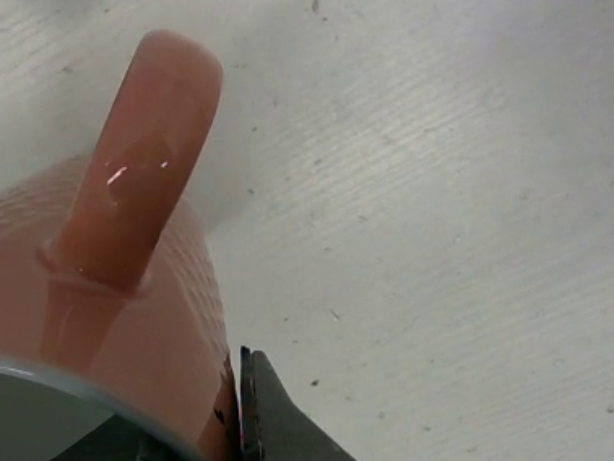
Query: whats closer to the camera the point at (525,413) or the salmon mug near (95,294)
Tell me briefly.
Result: The salmon mug near (95,294) is in front.
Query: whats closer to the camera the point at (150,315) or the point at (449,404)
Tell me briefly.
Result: The point at (150,315) is in front.
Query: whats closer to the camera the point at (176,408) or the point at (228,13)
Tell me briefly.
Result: The point at (176,408) is in front.
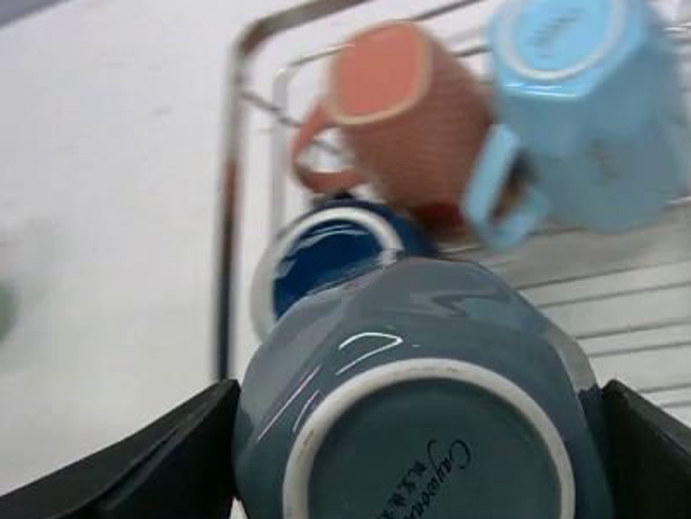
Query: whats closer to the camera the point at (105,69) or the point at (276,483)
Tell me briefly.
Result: The point at (276,483) is in front.
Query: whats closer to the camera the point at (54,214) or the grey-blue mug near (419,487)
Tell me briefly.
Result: The grey-blue mug near (419,487) is in front.
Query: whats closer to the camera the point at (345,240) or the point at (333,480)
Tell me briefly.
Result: The point at (333,480) is in front.
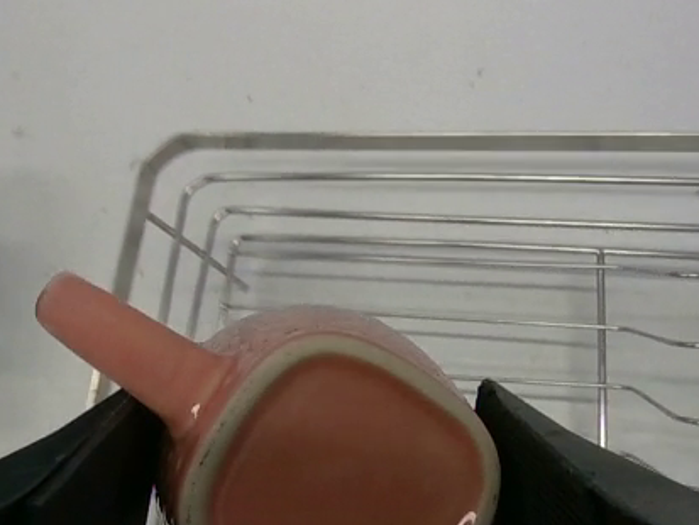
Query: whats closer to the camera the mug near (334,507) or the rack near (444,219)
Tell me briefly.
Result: The mug is in front.
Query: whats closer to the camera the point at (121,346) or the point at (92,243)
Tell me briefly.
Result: The point at (121,346) is in front.
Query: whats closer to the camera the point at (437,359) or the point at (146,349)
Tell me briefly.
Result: The point at (146,349) is in front.
